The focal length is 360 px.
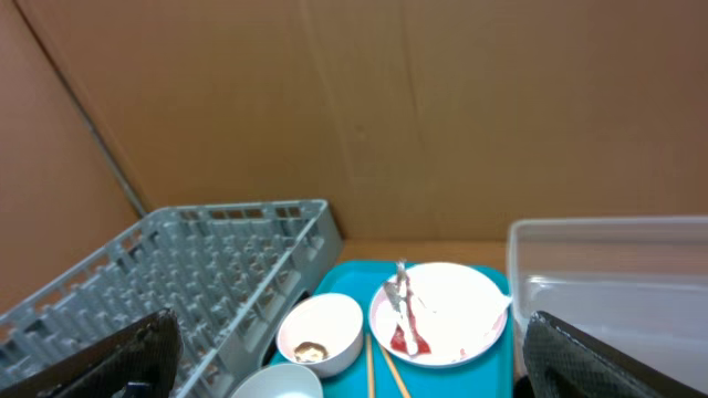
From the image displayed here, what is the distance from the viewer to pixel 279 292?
0.546 m

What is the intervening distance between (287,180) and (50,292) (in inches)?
19.28

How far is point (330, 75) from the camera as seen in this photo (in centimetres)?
58.4

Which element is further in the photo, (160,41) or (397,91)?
(160,41)

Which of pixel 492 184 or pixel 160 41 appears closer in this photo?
pixel 492 184

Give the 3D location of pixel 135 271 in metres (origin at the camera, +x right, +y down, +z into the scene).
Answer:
(-0.478, 0.165, 0.791)

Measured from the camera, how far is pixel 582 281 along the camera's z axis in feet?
1.624

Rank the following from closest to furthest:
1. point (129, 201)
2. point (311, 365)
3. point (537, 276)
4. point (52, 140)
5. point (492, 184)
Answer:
point (311, 365)
point (537, 276)
point (492, 184)
point (52, 140)
point (129, 201)

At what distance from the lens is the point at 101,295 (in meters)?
0.730

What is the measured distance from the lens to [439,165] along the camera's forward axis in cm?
59.9

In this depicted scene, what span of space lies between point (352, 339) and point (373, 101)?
0.360m

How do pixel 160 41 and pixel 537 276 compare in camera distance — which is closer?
pixel 537 276

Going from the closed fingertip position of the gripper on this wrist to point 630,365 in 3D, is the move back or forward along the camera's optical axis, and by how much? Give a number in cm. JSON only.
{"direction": "back", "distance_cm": 3.0}

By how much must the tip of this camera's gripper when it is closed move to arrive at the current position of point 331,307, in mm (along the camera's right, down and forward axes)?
(-29, 129, 435)

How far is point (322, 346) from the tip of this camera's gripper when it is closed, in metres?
0.420

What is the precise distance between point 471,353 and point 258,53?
1.837 feet

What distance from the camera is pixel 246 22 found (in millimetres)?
590

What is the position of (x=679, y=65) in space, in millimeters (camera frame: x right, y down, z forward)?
(386, -155, 419)

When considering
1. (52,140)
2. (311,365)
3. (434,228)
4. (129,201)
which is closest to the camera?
(311,365)

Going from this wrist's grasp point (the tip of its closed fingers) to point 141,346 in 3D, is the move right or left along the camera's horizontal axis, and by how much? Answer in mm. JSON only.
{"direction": "left", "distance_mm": 46}

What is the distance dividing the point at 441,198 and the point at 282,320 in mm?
332

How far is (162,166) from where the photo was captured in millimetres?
885

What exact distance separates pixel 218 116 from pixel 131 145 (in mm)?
327

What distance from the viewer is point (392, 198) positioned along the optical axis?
2.194 ft

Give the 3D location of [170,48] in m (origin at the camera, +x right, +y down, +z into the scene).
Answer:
(-0.342, -0.284, 0.678)

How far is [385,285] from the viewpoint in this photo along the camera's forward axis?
53.6 cm

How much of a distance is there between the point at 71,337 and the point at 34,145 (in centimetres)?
49.0
